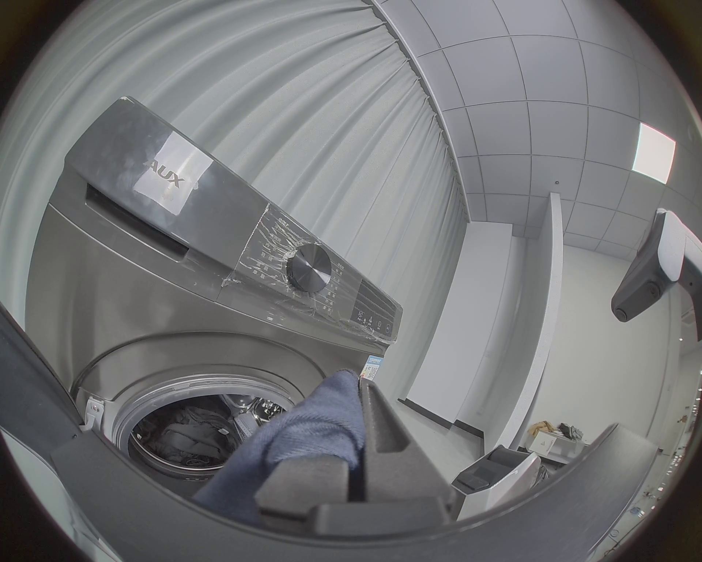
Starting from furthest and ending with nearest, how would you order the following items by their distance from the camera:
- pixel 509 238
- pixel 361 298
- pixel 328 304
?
pixel 509 238, pixel 361 298, pixel 328 304

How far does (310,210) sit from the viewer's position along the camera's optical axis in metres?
0.833

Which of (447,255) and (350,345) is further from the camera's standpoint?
(447,255)

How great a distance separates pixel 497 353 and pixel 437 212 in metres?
1.961

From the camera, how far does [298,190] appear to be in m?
0.768

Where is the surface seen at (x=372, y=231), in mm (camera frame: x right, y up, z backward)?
(132, 305, -1150)

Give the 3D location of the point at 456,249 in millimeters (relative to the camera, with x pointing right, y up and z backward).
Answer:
(1559, 471, -2575)

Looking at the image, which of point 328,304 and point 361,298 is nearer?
point 328,304

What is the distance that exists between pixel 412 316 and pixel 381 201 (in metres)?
1.142

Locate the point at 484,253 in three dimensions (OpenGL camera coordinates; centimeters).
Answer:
(203.5, 42.6, -253.4)

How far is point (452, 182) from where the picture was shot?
2070 mm

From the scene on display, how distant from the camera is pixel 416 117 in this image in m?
1.312

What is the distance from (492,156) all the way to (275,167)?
2.375 meters

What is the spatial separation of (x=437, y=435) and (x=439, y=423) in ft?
1.399

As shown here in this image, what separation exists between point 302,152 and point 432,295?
1914 millimetres

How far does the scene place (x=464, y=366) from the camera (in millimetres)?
2094

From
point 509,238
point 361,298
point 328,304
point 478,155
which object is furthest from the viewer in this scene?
point 509,238

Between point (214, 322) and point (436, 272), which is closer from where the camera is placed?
point (214, 322)

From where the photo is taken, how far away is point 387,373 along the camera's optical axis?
1.670 metres

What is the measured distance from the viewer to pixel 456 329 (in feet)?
7.640

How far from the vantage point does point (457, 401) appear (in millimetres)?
1947

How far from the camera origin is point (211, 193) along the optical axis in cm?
14.9

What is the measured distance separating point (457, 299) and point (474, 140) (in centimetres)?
204.5
